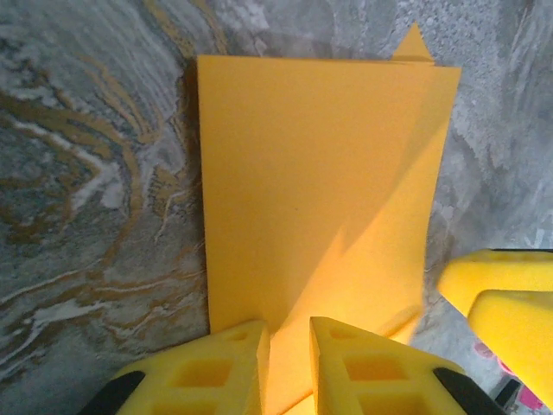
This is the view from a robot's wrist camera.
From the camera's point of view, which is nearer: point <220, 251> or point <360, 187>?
Point <220, 251>
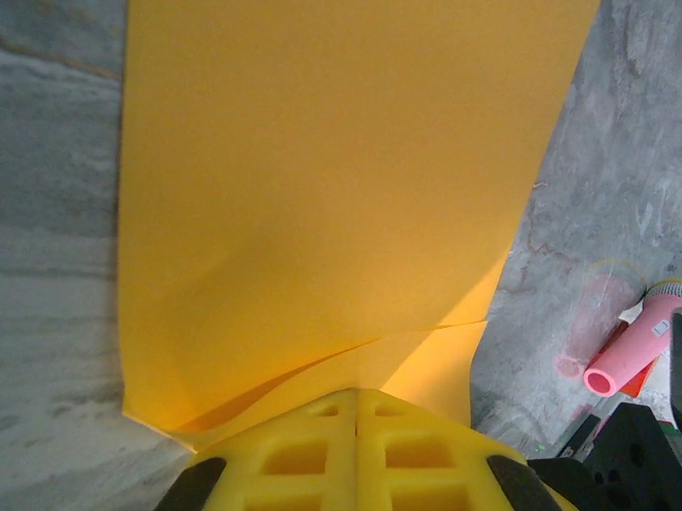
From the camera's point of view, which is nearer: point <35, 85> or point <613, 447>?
Point <35, 85>
